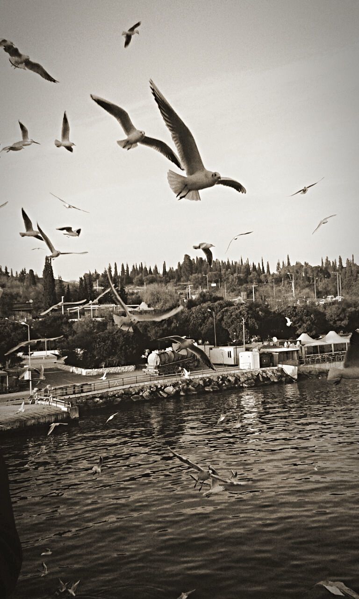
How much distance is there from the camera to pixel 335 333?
23.1 meters

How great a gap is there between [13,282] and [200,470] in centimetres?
3356

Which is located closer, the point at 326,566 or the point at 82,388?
the point at 326,566

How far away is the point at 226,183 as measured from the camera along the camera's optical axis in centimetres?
350

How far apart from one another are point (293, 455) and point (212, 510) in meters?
3.37

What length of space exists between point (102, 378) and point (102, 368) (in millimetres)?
5507

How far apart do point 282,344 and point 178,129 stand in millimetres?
30122

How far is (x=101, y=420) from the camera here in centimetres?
1633

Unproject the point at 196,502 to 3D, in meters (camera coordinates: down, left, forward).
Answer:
(3.23, -0.26, 8.27)

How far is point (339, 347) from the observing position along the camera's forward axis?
32.2 meters

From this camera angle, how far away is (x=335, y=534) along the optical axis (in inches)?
262

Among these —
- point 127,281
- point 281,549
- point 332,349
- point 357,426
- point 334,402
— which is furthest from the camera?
point 127,281

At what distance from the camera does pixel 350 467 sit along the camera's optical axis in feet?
31.2

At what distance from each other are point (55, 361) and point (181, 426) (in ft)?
45.7

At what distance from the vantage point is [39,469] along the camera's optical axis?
35.4 feet

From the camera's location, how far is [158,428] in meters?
14.6

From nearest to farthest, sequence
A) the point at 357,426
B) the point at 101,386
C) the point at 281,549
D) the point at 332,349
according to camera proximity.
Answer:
the point at 281,549
the point at 357,426
the point at 101,386
the point at 332,349

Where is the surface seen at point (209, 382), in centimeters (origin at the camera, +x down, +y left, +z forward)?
(353, -129, 2223)

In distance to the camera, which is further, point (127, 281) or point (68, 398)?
point (127, 281)

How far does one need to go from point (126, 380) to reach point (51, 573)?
15991 millimetres

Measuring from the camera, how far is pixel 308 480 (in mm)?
8898

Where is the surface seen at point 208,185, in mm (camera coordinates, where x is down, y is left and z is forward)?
(-636, -160, 2889)

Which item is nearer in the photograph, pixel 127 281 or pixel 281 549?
pixel 281 549
